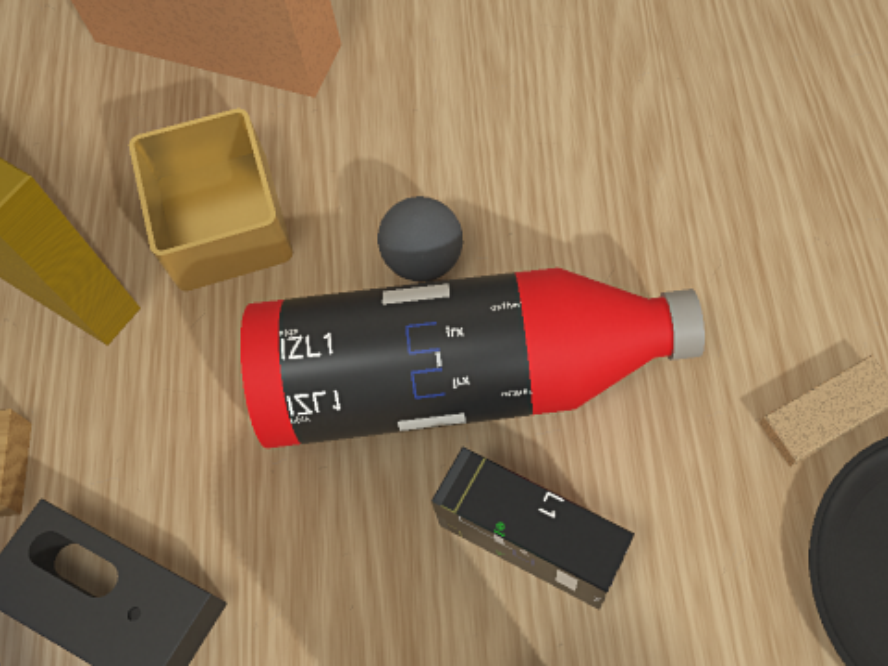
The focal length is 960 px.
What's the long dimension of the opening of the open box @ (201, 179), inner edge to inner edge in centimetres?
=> 6.5
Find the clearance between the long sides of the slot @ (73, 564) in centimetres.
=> 1.4
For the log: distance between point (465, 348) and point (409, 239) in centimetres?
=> 7.3
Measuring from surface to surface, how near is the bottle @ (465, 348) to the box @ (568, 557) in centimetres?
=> 1.5
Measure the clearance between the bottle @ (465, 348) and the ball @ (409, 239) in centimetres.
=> 1.5
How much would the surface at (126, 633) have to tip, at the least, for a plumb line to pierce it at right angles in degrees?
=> 0
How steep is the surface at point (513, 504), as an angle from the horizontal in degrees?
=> 0
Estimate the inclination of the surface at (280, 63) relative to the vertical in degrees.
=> 0
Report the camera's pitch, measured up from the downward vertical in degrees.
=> 25
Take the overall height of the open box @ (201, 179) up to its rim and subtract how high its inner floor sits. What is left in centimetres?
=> 3.2
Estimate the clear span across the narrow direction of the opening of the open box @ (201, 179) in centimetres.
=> 5.2
